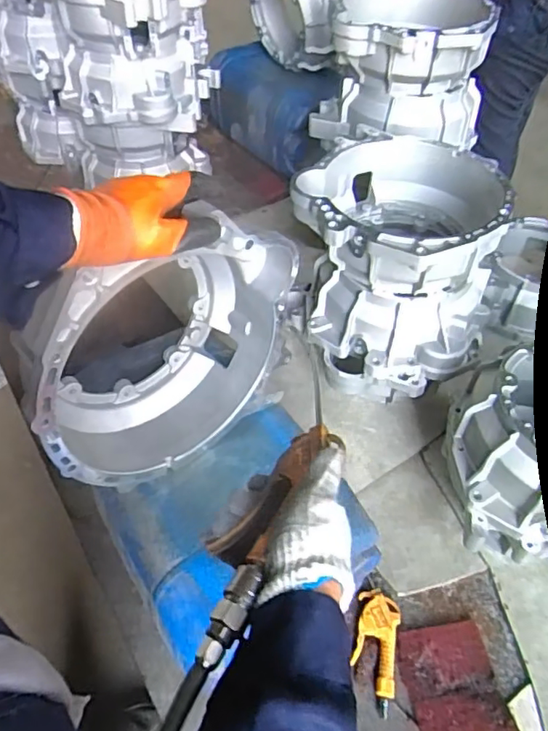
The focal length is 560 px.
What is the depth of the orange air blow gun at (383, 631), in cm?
80.5
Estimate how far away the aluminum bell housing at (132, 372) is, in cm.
65.0
